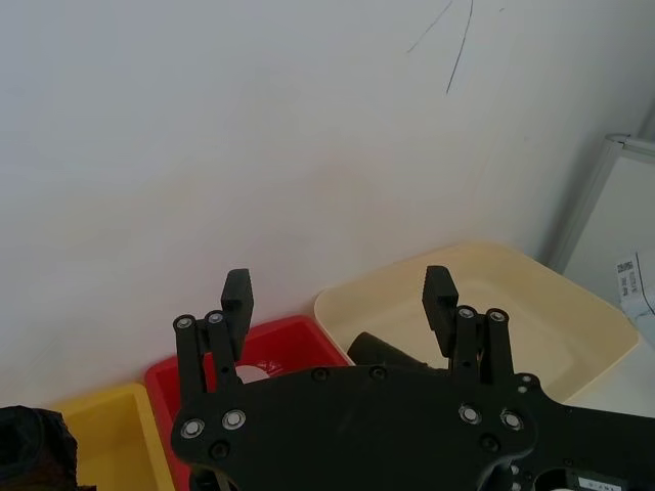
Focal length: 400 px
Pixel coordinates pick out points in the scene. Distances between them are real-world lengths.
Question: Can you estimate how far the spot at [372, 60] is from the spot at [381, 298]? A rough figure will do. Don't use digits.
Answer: thirty-two centimetres

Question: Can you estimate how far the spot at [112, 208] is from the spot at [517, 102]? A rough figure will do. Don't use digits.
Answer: fifty-one centimetres

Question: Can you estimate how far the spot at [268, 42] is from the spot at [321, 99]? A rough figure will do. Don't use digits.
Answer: seven centimetres

